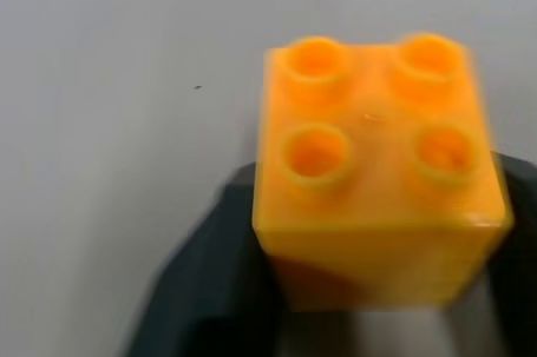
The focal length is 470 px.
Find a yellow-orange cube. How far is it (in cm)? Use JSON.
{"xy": [381, 212], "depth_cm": 6.5}
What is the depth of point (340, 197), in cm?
6.6
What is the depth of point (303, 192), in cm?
6.6
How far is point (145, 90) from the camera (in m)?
0.120
